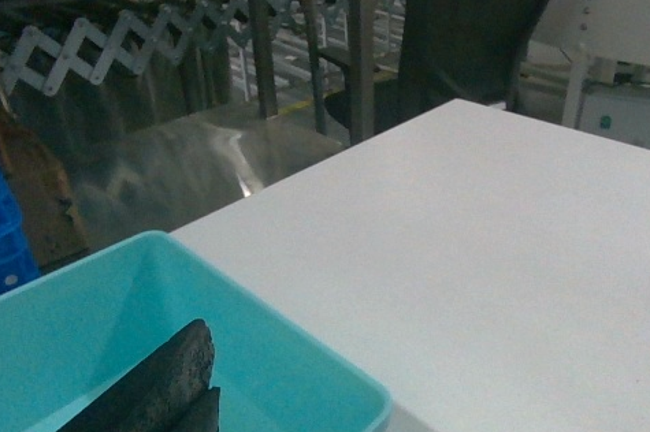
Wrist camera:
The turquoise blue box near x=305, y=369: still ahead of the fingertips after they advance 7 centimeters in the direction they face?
yes
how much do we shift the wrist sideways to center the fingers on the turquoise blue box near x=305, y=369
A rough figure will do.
Compared with the fingertips, the turquoise blue box near x=305, y=369 sits off to the side by 0.06 meters left.
